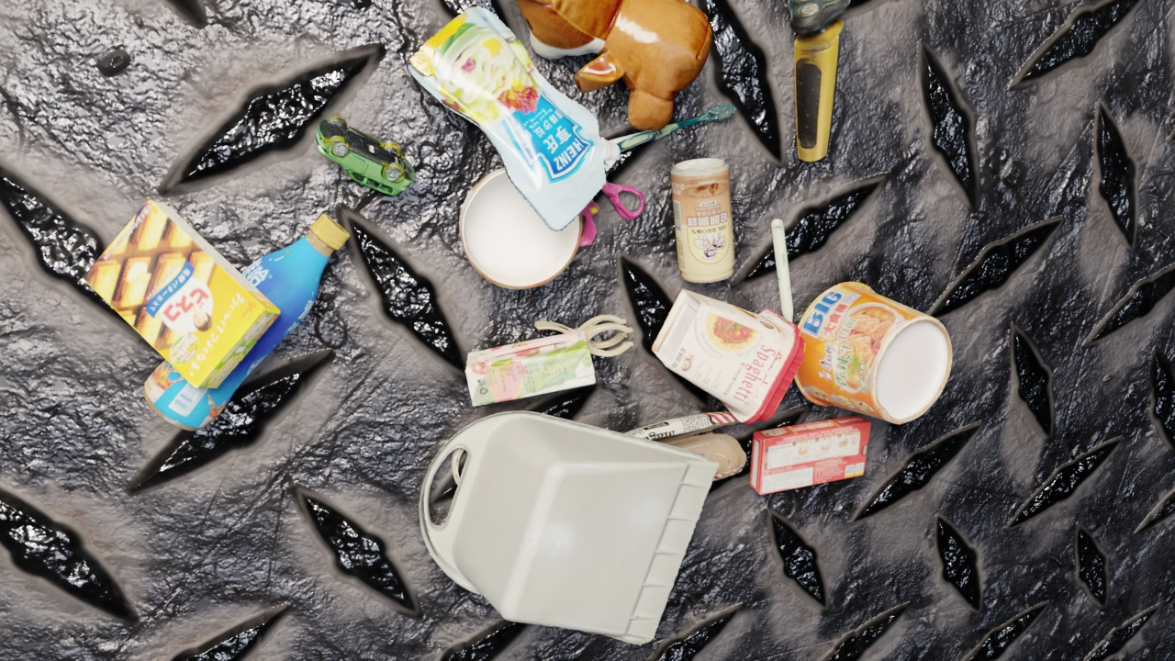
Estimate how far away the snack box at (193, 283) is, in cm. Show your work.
Edges: (117, 236), (245, 356)
True size ≈ 14.4 cm
Size in the image = √((245 − 117)² + (356 − 236)²) = 175 px
Focal length ≈ 840 px
Distance from the camera = focal length × true size ÷ size in the image = 840 × 14.4 ÷ 175 = 69.1 cm
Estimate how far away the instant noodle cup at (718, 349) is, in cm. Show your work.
Edges: (668, 315), (791, 383)
True size ≈ 14.9 cm
Size in the image = √((791 − 668)² + (383 − 315)²) = 141 px
Distance from the camera = focal length × true size ÷ size in the image = 840 × 14.9 ÷ 141 = 88.8 cm
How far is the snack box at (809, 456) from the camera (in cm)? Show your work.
Edges: (751, 463), (868, 442)
True size ≈ 14.6 cm
Size in the image = √((868 − 751)² + (463 − 442)²) = 119 px
Distance from the camera = focal length × true size ÷ size in the image = 840 × 14.6 ÷ 119 = 103.1 cm
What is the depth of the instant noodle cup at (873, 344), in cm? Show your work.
Edges: (797, 371), (950, 370)
True size ≈ 17.1 cm
Size in the image = √((950 − 797)² + (371 − 370)²) = 153 px
Distance from the camera = focal length × true size ÷ size in the image = 840 × 17.1 ÷ 153 = 93.9 cm
